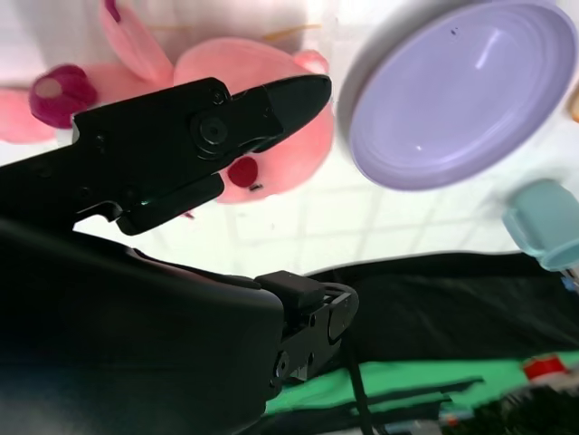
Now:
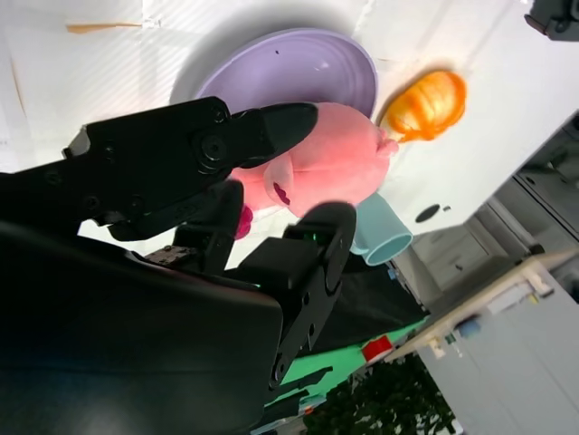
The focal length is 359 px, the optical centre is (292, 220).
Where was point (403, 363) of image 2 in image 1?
[576, 396]
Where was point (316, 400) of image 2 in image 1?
[458, 409]
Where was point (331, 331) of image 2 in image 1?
[485, 338]
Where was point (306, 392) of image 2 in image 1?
[448, 399]
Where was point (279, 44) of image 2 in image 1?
[455, 23]
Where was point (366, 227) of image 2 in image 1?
[542, 224]
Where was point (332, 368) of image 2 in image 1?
[482, 379]
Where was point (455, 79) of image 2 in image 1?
out of view
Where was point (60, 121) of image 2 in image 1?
hidden
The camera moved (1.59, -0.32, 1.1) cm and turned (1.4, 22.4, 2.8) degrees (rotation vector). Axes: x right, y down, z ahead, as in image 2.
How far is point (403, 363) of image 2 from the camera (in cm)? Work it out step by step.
Same point in image 1: (576, 396)
Lens distortion: small
With the camera's turn undone = (576, 396) rotated by (-1.4, -22.4, -2.8) degrees = (403, 364)
Parallax in y = 364 - 363 = 1 px, too small to triangulate
Depth by eye ≈ 449.4 cm
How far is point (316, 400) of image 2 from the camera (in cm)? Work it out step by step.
Same point in image 1: (458, 409)
Lens distortion: small
With the camera's turn undone = (458, 409) rotated by (-1.4, -22.4, -2.8) degrees = (316, 397)
Parallax in y = 397 - 400 = -3 px, too small to triangulate
Depth by eye ≈ 144.7 cm
